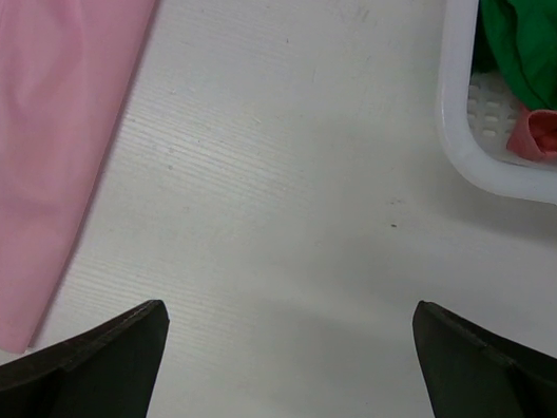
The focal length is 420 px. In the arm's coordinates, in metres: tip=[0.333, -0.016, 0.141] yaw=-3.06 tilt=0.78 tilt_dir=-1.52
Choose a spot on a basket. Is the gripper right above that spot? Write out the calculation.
Basket: pixel (545, 179)
Where the gripper would land: (286, 267)
Error right in the picture ≈ 0.114 m
Error up in the picture ≈ 0.049 m
Picture right, in the arm's axes = (cos(yaw), sin(yaw)) = (cos(-3.06), sin(-3.06)) = (-0.997, -0.082)
Picture up, in the arm's axes = (-sin(yaw), cos(yaw)) = (0.082, -0.997)
Move = error right × picture right + error up × picture up = 0.114 × (-0.997, -0.082) + 0.049 × (0.082, -0.997) = (-0.110, -0.058) m
Goal = tip + move = (0.333, -0.016) + (-0.110, -0.058) = (0.223, -0.074) m
Distance to move = √((-0.110)² + (-0.058)²) = 0.124 m
Lined up (within 0.02 m)? 0.124 ≥ 0.02, so no
